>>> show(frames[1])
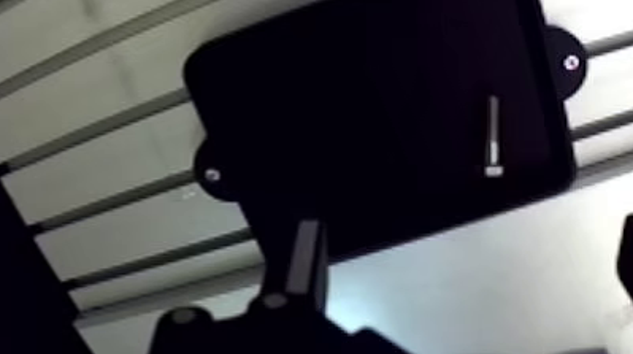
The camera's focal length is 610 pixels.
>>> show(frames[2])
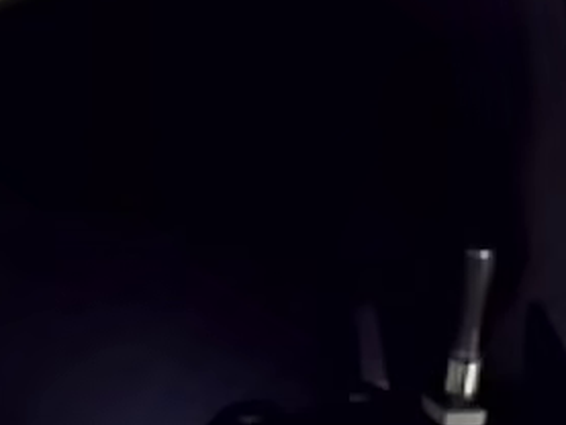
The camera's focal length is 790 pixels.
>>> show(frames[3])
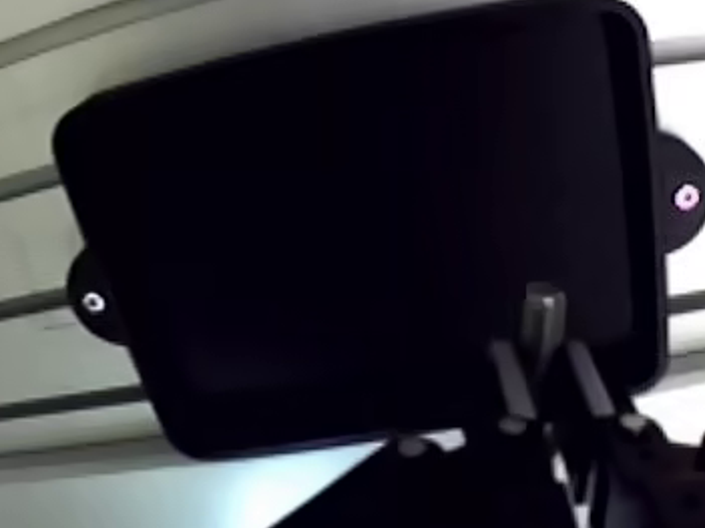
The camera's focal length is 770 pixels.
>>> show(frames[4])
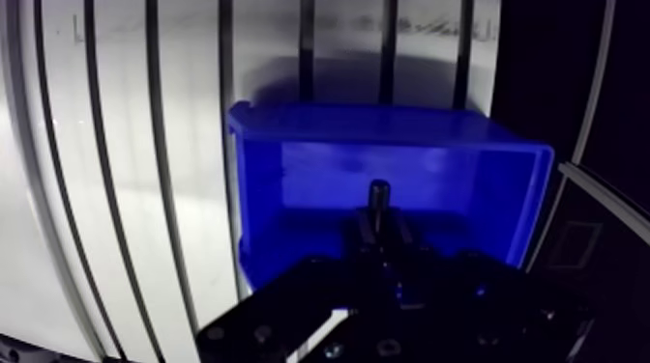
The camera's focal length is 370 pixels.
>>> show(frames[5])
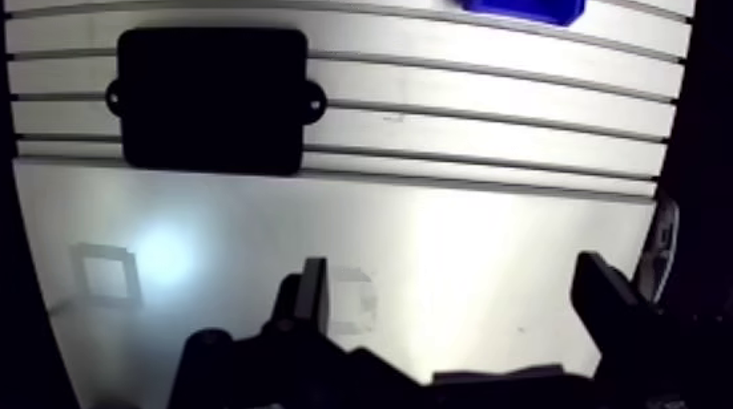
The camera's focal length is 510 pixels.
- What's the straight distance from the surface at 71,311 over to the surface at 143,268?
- 15.3 cm.
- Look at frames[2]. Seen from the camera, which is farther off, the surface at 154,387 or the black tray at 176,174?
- The surface at 154,387.
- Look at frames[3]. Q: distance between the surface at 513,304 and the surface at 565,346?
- 9.9 cm.
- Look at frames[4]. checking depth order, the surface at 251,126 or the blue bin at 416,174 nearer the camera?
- The surface at 251,126.
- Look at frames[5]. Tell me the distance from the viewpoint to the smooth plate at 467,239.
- 57.2 cm.
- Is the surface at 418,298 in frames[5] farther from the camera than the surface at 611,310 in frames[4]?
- No.
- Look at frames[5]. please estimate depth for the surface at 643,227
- 56.7 cm.
